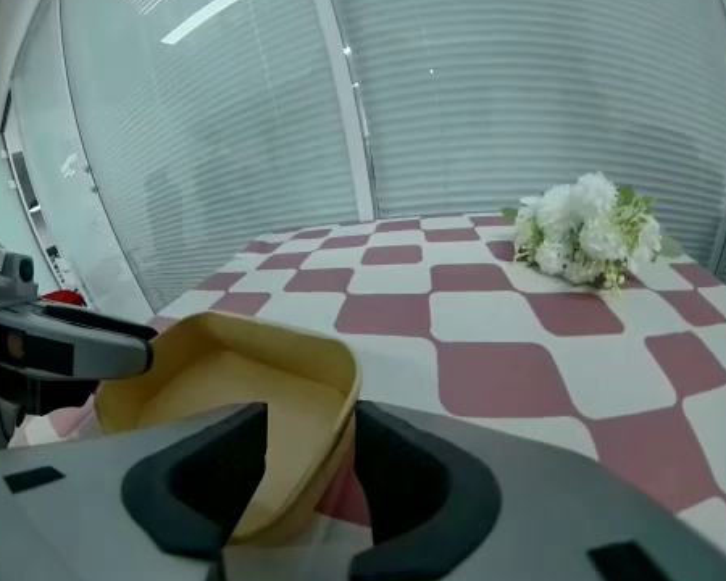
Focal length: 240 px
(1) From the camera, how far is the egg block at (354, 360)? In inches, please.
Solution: egg block not found
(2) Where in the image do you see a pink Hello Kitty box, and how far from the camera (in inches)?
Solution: not in view
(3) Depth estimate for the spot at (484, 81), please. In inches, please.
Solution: around 14.6 in
